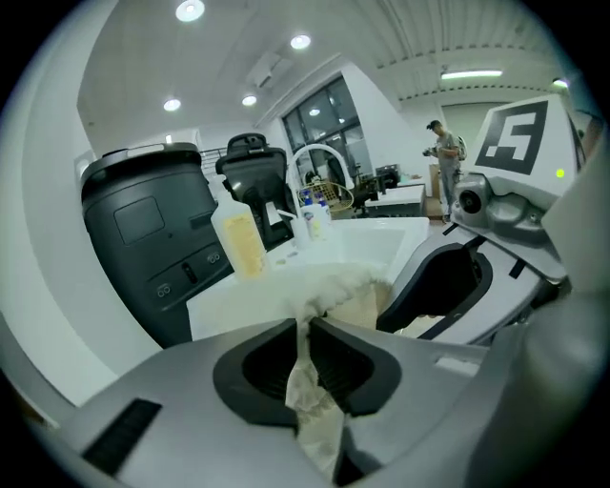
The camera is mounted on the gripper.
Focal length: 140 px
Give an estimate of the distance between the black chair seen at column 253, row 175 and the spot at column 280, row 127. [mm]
It's about 6700 millimetres.
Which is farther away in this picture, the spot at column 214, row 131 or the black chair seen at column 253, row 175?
The spot at column 214, row 131 is deeper.
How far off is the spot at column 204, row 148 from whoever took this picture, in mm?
Looks like 4330 millimetres.
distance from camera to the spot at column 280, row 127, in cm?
About 541 centimetres from the camera.
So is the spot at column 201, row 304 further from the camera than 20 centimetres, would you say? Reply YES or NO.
YES
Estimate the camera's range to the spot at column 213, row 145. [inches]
Looks like 177 inches.
